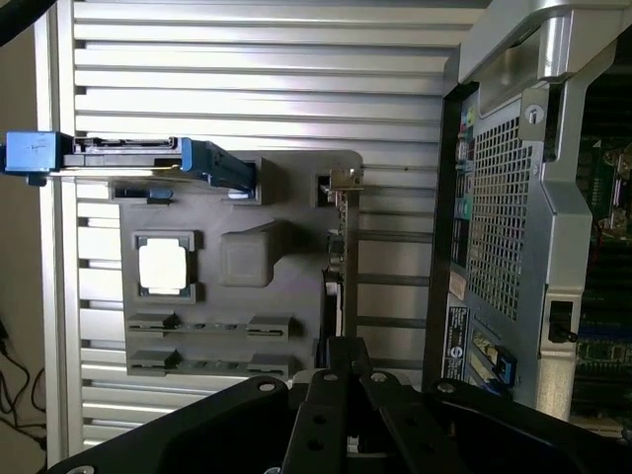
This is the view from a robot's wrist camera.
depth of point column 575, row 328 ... 17.8 centimeters
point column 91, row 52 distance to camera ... 34.9 centimeters
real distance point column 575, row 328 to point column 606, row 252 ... 18.5 centimeters
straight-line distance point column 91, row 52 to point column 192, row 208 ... 16.9 centimeters
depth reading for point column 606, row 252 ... 31.5 centimeters
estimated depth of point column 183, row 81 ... 34.7 centimeters
